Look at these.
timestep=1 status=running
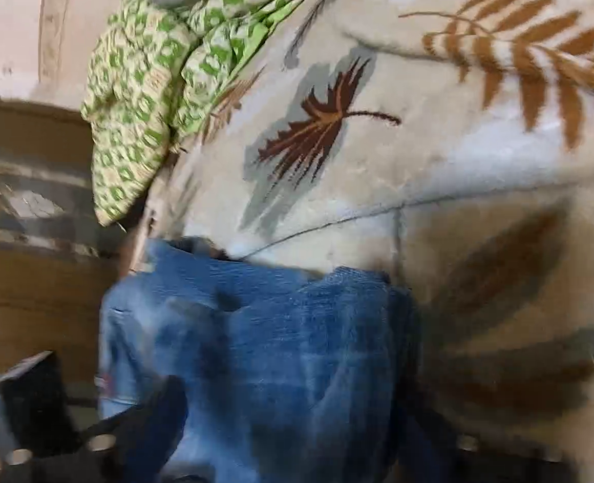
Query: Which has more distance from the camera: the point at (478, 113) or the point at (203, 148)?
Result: The point at (203, 148).
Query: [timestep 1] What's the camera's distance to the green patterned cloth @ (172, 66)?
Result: 37.9 cm.
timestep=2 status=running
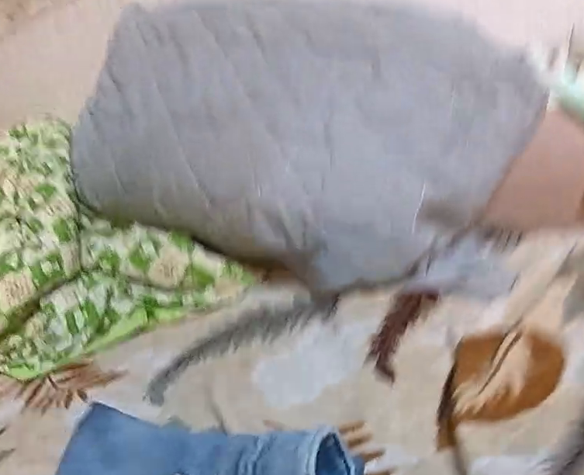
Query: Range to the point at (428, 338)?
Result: 41.4 cm.
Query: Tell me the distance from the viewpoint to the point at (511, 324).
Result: 40.3 cm.
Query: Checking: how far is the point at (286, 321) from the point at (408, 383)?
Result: 15.5 cm.
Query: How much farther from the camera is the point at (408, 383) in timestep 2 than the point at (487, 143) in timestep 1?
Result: 27.0 cm.
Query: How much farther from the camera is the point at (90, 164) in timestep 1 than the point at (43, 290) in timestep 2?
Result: 45.6 cm.
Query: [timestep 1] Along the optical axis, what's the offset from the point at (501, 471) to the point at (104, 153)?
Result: 49.1 cm.
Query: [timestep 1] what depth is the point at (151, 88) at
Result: 38.9 cm.
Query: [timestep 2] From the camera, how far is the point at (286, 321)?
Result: 48.4 cm.
